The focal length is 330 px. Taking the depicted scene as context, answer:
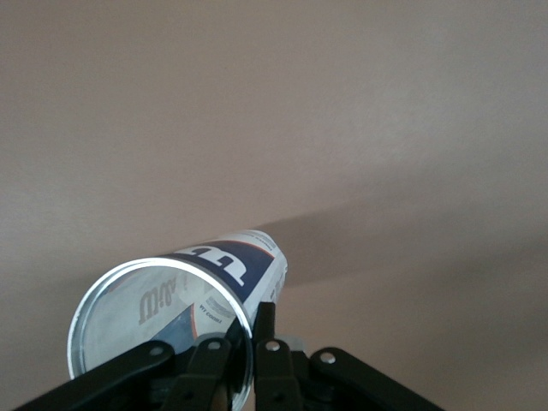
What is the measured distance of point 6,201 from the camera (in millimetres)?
336

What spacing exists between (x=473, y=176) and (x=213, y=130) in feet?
1.026

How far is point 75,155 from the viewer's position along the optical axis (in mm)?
342

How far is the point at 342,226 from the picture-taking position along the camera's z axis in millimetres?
380

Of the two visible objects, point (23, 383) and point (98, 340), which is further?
point (23, 383)

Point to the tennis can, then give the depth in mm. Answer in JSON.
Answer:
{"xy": [171, 317], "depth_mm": 200}

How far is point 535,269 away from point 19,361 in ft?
1.972

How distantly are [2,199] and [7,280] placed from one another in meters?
0.083

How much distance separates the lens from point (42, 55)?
1.100ft

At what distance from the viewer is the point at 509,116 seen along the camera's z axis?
402mm

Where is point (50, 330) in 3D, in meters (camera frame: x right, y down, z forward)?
(-0.237, 0.128, 0.345)

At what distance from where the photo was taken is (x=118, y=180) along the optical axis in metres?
0.349

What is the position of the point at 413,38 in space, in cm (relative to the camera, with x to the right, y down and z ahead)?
(16.0, -19.9, 38.4)

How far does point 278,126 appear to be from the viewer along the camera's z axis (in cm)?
36.8

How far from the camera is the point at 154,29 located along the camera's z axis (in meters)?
0.348

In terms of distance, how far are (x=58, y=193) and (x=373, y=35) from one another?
1.266ft

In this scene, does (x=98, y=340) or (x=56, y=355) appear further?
(x=56, y=355)

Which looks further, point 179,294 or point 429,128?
point 429,128
